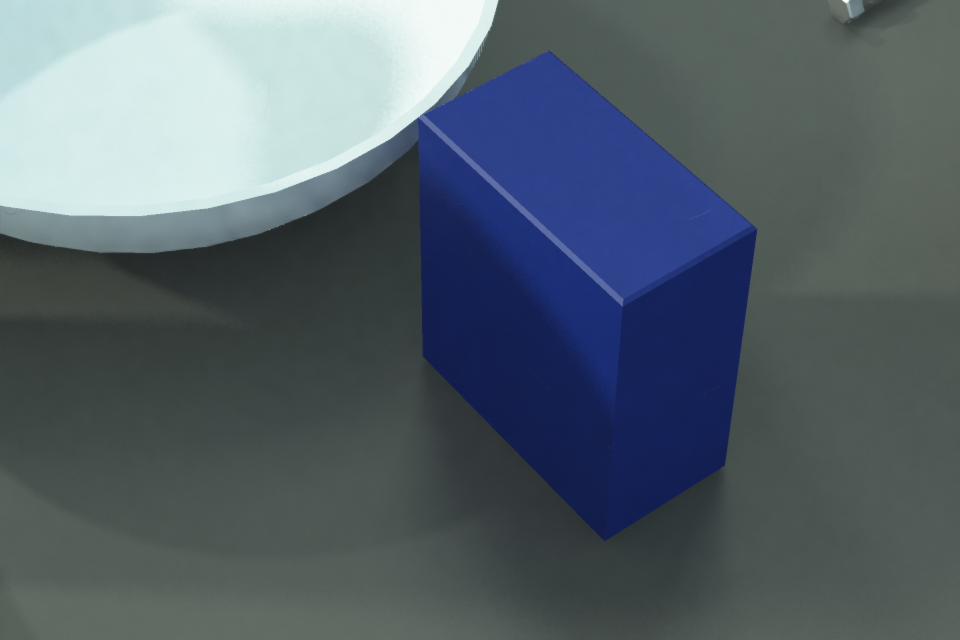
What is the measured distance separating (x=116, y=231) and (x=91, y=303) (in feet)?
0.14

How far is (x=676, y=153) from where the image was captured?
548 millimetres

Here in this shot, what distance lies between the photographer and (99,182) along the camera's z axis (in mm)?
534

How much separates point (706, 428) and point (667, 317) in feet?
0.15

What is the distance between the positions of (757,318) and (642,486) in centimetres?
6.5

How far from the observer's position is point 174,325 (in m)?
0.51

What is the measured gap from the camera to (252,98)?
0.55 metres

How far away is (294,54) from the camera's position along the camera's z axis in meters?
0.56

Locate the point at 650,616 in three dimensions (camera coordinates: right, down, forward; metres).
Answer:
(0.034, 0.059, 0.459)

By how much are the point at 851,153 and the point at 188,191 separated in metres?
0.16

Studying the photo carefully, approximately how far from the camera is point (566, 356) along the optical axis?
446 mm

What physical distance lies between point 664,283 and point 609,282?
10 mm

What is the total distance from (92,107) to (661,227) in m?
0.18

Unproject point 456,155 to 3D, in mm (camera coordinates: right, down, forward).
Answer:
(-5, -32, 444)

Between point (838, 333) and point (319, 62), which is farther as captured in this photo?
point (319, 62)

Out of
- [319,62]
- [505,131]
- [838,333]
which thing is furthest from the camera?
[319,62]

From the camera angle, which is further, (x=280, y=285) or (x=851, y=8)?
(x=851, y=8)

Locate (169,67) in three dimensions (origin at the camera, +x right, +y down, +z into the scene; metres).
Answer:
(-0.076, -0.062, 0.561)

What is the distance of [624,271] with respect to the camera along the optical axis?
42.2cm

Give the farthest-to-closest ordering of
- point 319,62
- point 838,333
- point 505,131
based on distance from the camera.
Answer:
1. point 319,62
2. point 838,333
3. point 505,131

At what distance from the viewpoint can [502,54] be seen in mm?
571

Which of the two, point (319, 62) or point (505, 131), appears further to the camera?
point (319, 62)

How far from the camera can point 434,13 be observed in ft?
1.80
